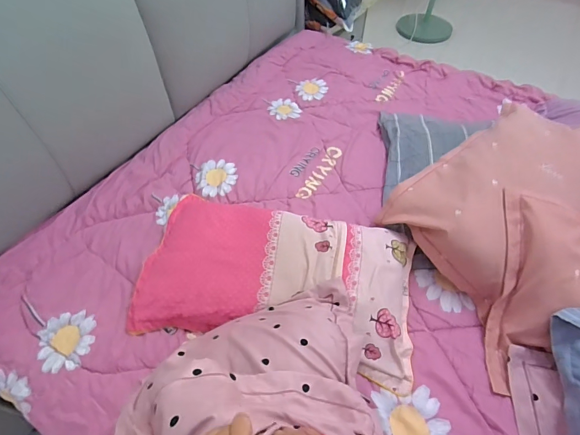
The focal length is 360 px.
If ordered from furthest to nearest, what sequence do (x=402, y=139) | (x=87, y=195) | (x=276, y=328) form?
(x=402, y=139), (x=87, y=195), (x=276, y=328)

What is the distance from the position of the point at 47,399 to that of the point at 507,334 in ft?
3.343

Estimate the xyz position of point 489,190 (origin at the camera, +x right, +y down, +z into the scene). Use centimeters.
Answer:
(48.7, -6.6, 87.2)

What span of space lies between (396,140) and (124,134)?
34.59 inches

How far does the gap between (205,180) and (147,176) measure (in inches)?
7.39

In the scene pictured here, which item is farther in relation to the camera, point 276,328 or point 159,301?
point 159,301

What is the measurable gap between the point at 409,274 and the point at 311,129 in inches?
24.48

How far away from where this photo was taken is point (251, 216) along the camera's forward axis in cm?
92.7

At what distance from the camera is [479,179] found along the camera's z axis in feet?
2.934

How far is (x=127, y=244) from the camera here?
3.230 ft

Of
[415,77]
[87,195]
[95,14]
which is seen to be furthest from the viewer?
[415,77]

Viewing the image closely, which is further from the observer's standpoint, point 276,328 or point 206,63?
point 206,63

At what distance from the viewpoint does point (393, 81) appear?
145.5 centimetres

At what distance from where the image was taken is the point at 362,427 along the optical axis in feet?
1.945

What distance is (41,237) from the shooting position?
38.55 inches

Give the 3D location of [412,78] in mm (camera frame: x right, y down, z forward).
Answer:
(505, -576, 1482)

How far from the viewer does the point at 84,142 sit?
1.027 metres

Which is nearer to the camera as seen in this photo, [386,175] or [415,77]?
[386,175]

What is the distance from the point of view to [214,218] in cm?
92.7

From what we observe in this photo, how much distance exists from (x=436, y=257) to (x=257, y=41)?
1.116 metres

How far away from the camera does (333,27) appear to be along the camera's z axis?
5.658 ft

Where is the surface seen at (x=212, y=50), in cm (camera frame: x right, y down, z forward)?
(-27.9, -60.2, 129.1)

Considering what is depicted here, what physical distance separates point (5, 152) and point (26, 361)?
50.5 centimetres
